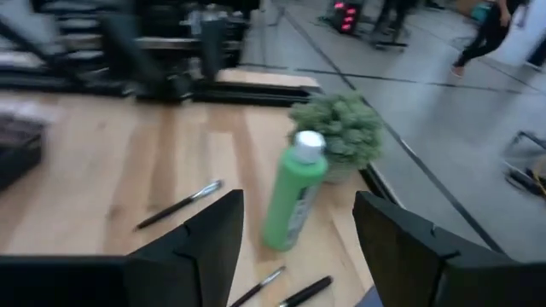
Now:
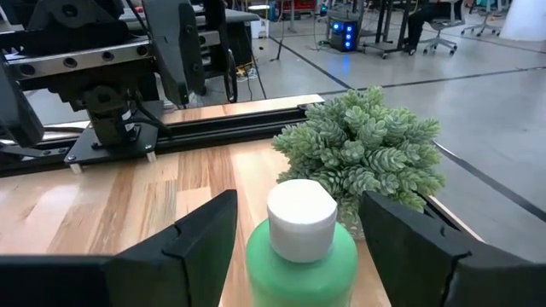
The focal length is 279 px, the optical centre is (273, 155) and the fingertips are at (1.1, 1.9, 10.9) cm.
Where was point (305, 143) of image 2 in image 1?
[308, 117]
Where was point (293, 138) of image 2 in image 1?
[301, 113]
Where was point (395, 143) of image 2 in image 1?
[359, 127]
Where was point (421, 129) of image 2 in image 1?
[375, 123]
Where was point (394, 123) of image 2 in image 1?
[362, 116]
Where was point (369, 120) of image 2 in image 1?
[349, 112]
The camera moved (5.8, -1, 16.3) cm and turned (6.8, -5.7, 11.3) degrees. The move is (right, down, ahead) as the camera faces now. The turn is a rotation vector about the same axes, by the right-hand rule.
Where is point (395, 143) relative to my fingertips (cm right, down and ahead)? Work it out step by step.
Match in image 1: (359, 127)
Lens distortion: small, but the point shifts too little to triangulate reliably
Depth ≈ 22.8 cm
Right of the camera = (x - centre x) × depth / focal length = (395 - 273) × 22.8 / 279 = 10.0 cm
Down from the camera = (y - centre y) × depth / focal length = (143 - 155) × 22.8 / 279 = -1.0 cm
Offset = (right, down, depth) - fingertips = (10.0, -1.0, 22.8) - (1.1, 1.9, 10.9) = (8.9, -2.9, 11.9) cm
Is that point where the fingertips would close? no
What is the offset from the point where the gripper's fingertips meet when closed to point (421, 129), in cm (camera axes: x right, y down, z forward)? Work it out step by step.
Match in image 1: (375, 123)
Lens distortion: small
With the camera's turn undone = (375, 123) rotated by (-6.8, 5.7, -11.3) degrees = (401, 133)
Shift in x = 401 - 421 = -20 px
Pixels from centre = 401 - 273 = 128 px
Depth = (focal length × move right - pixels from centre × move ahead) / shift = (279 × 5.8 - 128 × 16.3) / (-20) = (1618.2 - 2086.4) / (-20) = -468.2 / (-20) = 23.4 cm
Right of the camera = (x - centre x) × depth / focal length = (421 - 273) × 23.4 / 279 = 12.4 cm
Down from the camera = (y - centre y) × depth / focal length = (129 - 155) × 23.4 / 279 = -2.2 cm
Offset = (right, down, depth) - fingertips = (12.4, -2.2, 23.4) - (1.1, 1.9, 10.9) = (11.3, -4.1, 12.5) cm
Is that point where the fingertips would close? no
